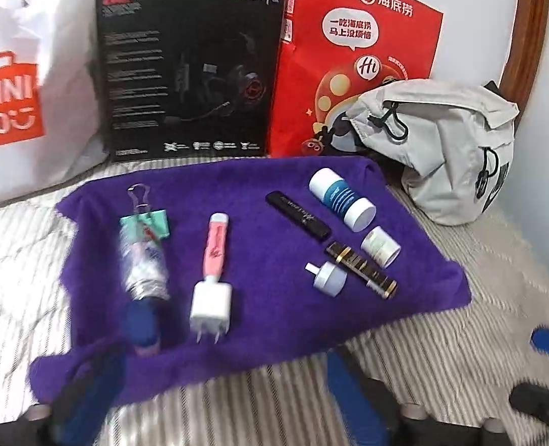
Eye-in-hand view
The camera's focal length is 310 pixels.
Q: How far is the black box located at (188, 68) to the red bag located at (352, 58)?
A: About 7.8 inches
Q: How far is the charger plug located at (211, 308) to the white bag located at (19, 78)?
A: About 11.4 inches
Q: How far is the surface at (238, 176) to the purple fleece towel located at (271, 335)?
A: About 7.8 inches
Q: How far is the surface at (457, 299) to the surface at (182, 381)?
A: About 10.7 inches
